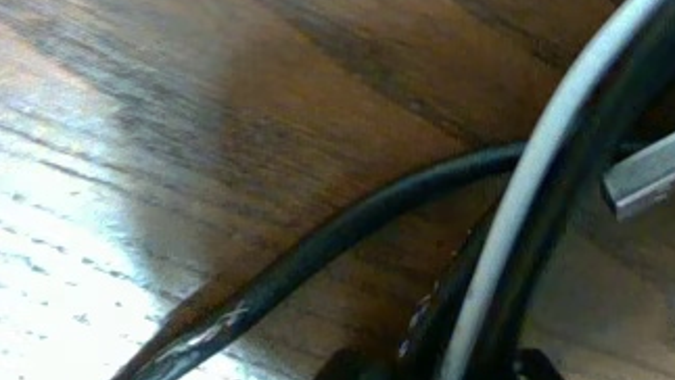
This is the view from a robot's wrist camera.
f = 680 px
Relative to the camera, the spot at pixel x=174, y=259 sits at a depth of 3.6 in.
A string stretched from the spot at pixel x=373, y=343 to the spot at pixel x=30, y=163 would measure 2.0 in.
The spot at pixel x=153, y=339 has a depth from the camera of 3.8 in.
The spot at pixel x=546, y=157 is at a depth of 2.9 in.
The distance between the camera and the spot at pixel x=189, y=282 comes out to 3.7 in.
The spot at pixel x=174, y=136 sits 3.4 in from the camera.
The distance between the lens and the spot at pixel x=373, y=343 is 3.8 in.
